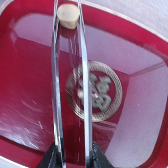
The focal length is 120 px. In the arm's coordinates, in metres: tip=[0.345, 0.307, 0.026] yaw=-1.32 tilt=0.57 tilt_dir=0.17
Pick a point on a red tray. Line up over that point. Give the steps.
Red tray: pixel (21, 87)
Where the gripper would land: (73, 141)
Offset right in the picture: about -0.049 m
Offset up in the picture: about 0.052 m
Picture right, in the arm's axes = (cos(yaw), sin(yaw)) = (cos(-1.32), sin(-1.32)) = (0.248, -0.969)
Picture up, in the arm's axes = (-sin(yaw), cos(yaw)) = (0.969, 0.248)
Move = offset right * picture right + offset up * picture up = -0.049 * (0.248, -0.969) + 0.052 * (0.969, 0.248) = (0.038, 0.060) m
New position = tip + move = (0.345, 0.307) + (0.038, 0.060) = (0.383, 0.367) m
Length of the move = sqrt(0.038^2 + 0.060^2) = 0.071 m
Lined up before the move (within 0.02 m)? 0.071 >= 0.02, so no
